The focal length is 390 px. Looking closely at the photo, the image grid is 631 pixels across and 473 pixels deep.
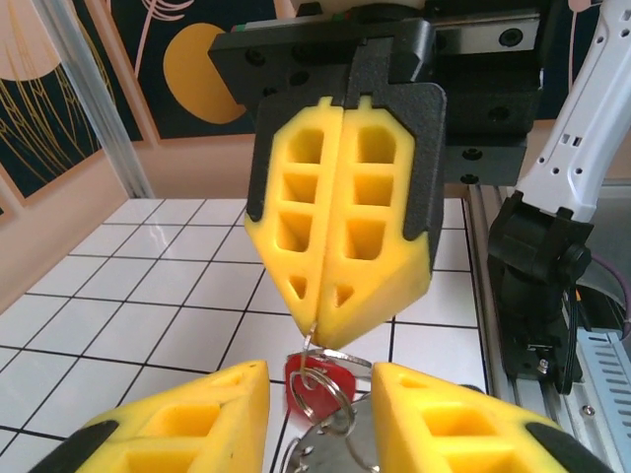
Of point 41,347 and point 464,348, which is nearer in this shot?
point 464,348

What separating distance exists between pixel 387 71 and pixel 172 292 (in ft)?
1.826

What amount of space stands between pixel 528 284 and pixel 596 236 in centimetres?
23.7

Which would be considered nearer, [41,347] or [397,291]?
[397,291]

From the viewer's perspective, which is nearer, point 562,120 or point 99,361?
point 562,120

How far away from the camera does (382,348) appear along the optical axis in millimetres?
454

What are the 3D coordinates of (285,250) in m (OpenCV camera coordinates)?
(-0.008, 0.003, 0.106)

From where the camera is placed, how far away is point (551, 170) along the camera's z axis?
0.363 metres

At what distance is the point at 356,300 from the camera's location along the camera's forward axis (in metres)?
0.098

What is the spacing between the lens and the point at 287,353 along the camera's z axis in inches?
18.47

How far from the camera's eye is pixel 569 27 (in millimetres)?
552

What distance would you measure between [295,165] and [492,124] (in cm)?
7.0

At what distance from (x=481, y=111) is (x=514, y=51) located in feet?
0.063

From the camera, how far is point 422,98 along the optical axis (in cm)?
9.8

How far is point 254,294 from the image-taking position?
22.08 inches

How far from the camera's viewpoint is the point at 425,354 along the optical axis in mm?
440

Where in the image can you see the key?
(345,383)

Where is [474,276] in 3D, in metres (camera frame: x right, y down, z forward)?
(0.218, 0.051, 0.525)
